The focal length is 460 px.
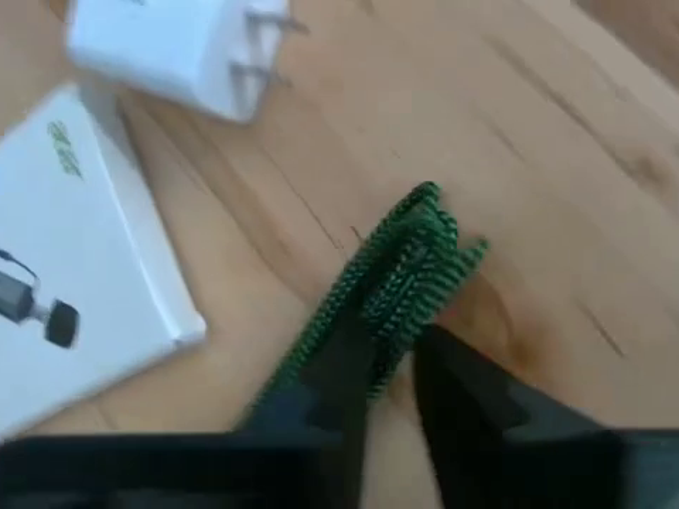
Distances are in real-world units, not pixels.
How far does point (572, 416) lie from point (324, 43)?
0.106m

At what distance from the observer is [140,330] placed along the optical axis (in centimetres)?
12.7

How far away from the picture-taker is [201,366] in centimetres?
13.7

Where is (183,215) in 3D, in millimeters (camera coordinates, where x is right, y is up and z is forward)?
(-47, 12, 139)

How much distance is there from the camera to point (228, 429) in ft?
0.441

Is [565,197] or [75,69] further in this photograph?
[75,69]

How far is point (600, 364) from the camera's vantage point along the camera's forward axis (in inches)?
3.94

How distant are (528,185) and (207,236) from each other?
89mm

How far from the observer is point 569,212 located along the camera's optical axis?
0.102 metres

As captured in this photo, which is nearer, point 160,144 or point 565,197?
point 565,197

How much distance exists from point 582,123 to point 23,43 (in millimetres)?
183

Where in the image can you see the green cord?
(395, 287)

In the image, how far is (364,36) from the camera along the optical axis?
0.119m

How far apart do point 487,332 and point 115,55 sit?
113 mm

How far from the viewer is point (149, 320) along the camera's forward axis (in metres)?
0.126

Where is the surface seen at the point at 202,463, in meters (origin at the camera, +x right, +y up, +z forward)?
(-0.010, -0.016, 0.035)

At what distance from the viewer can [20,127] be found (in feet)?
0.466

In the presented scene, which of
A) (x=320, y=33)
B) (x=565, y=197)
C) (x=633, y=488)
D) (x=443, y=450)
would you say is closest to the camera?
(x=633, y=488)
